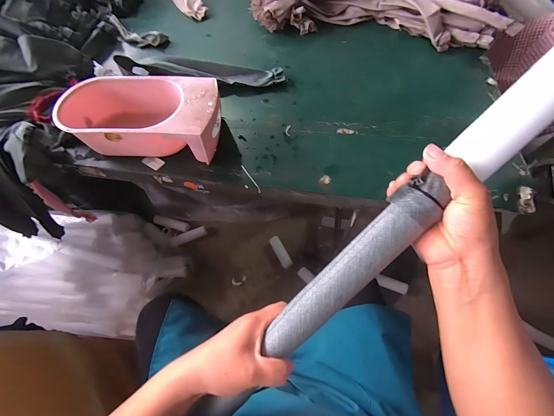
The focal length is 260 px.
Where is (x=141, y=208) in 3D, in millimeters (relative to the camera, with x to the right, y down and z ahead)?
(-636, 1, 1229)

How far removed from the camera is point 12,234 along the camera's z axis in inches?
39.41

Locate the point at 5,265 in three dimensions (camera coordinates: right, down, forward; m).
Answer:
(-0.970, 0.204, 0.936)

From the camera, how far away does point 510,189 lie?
1.483 ft

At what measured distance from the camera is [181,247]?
115.2 centimetres

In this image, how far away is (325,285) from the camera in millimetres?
258

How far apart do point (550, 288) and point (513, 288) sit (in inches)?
5.29

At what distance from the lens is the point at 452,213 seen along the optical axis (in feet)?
0.766

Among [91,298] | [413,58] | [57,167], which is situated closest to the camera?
[57,167]

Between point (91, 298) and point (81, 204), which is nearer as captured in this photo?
point (91, 298)

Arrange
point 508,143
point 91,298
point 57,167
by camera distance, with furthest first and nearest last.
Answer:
point 91,298
point 57,167
point 508,143

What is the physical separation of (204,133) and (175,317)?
0.374 metres

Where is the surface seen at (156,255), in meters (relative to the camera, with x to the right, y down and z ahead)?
(-0.498, 0.195, 1.086)

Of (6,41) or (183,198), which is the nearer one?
(6,41)

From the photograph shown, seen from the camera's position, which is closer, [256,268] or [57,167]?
[57,167]

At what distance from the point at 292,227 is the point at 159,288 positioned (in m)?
0.605

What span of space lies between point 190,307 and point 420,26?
875 mm

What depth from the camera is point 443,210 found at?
0.799ft

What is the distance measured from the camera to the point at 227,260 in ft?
3.798

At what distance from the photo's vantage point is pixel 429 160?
0.237 m

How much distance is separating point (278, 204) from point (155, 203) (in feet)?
1.878

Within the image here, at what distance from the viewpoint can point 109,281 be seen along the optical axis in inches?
38.69

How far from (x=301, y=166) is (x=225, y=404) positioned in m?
0.385
